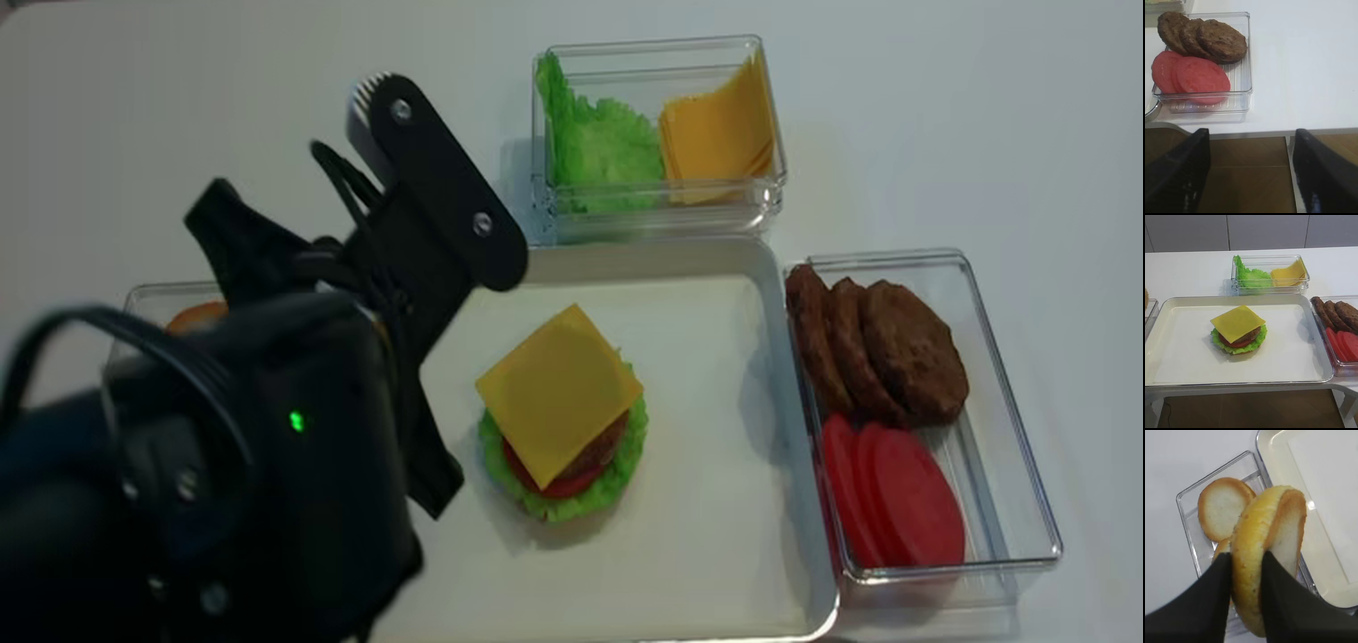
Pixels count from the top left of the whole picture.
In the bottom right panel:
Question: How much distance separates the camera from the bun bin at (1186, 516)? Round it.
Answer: approximately 0.38 m

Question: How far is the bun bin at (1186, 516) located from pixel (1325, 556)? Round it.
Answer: approximately 0.23 m

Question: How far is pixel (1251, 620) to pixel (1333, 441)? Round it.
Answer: approximately 0.26 m

